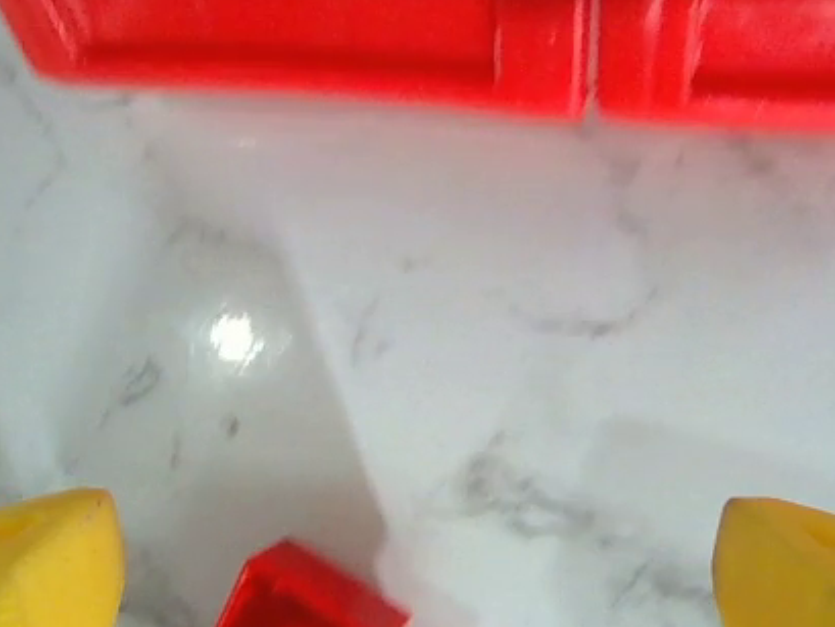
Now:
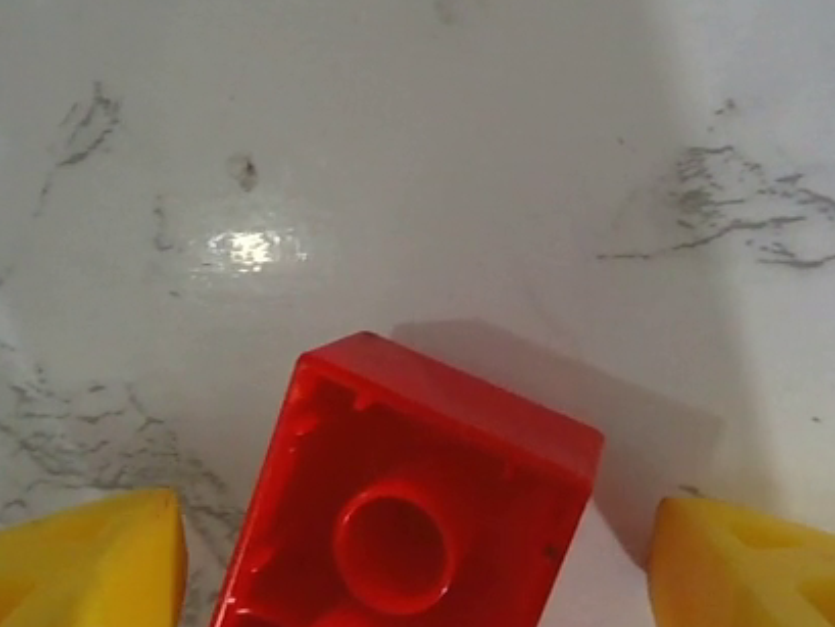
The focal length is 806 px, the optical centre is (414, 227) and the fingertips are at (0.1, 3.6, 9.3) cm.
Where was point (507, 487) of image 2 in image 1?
out of view
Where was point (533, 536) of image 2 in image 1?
out of view
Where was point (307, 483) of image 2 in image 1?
out of view
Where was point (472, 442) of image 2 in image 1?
[330, 618]
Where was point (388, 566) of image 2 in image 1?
out of view
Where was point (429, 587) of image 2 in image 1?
out of view
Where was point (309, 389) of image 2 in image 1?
[249, 578]
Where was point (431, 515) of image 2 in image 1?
out of view
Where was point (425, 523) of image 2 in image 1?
out of view
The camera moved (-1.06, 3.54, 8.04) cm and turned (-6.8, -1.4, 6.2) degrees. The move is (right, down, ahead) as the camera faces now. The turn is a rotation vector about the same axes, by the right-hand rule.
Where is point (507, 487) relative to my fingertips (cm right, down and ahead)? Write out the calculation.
Match in image 1: out of view, so can't triangulate
Estimated depth ≈ 7.7 cm
Right of the camera = (x - centre x) × depth / focal length = (507 - 414) × 7.7 / 806 = 0.9 cm
Down from the camera = (y - centre y) × depth / focal length = (487 - 227) × 7.7 / 806 = 2.5 cm
From the fingertips = (right, down, depth) - fingertips = (0.9, 2.5, 7.7) - (0.1, 3.6, 9.3) = (0.8, -1.1, -1.6) cm
Is that point where the fingertips would close? maybe
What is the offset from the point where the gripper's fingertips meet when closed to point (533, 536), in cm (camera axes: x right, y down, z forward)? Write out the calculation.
Match in image 1: out of view, so can't triangulate
Estimated depth ≈ 7.6 cm
Right of the camera = (x - centre x) × depth / focal length = (533 - 414) × 7.6 / 806 = 1.1 cm
Down from the camera = (y - centre y) × depth / focal length = (536 - 227) × 7.6 / 806 = 2.9 cm
From the fingertips = (right, down, depth) - fingertips = (1.1, 2.9, 7.6) - (0.1, 3.6, 9.3) = (1.0, -0.7, -1.7) cm
Is that point where the fingertips would close? maybe
